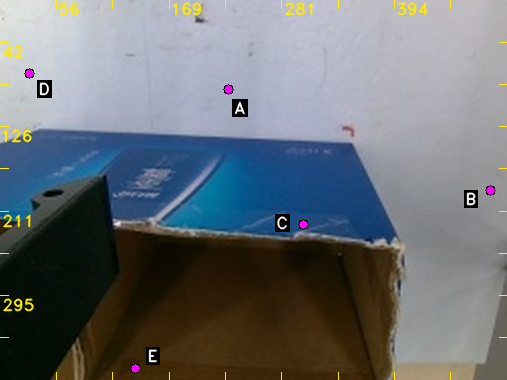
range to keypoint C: 8 inches
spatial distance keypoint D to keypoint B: 15 inches
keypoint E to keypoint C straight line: 5 inches
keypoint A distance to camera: 13 inches
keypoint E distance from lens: 9 inches
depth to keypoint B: 13 inches
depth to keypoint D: 13 inches
